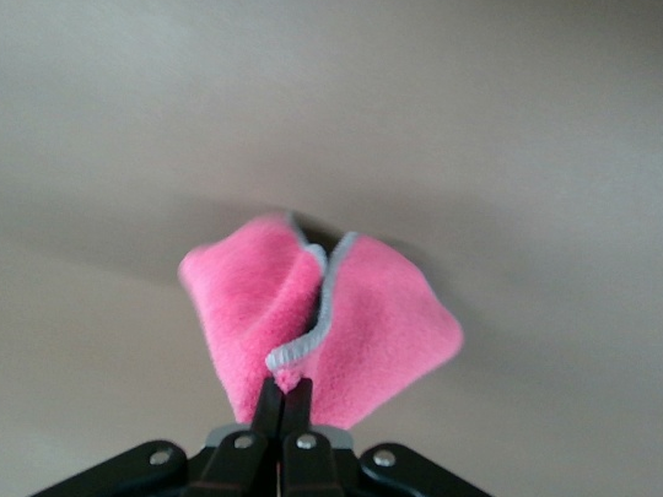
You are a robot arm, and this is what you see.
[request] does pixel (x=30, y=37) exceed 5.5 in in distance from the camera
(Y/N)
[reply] Y.
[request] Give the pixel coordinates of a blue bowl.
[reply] No blue bowl in view.
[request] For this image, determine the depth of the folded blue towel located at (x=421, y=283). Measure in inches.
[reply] Can't see any folded blue towel.
